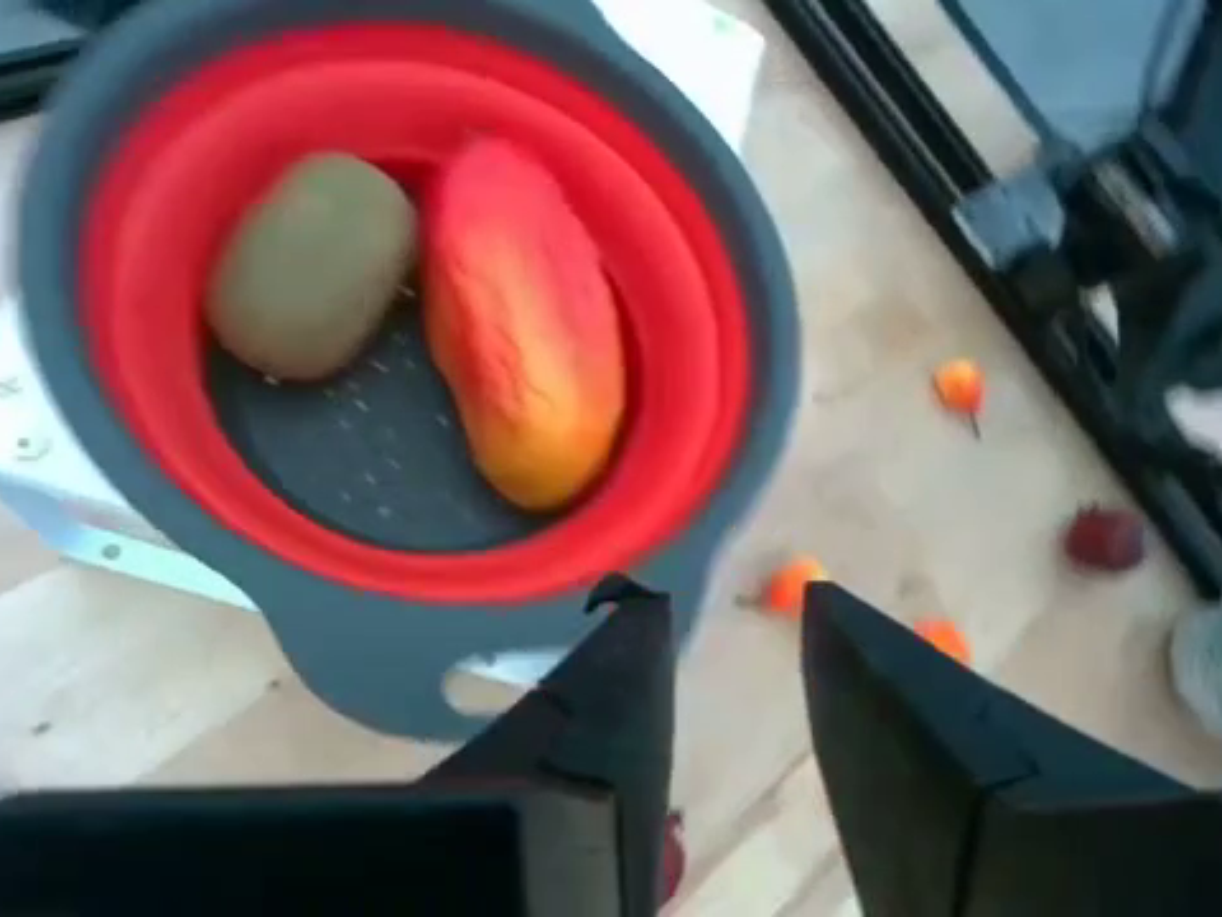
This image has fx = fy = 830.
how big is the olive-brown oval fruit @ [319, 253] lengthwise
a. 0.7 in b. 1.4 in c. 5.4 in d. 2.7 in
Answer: d
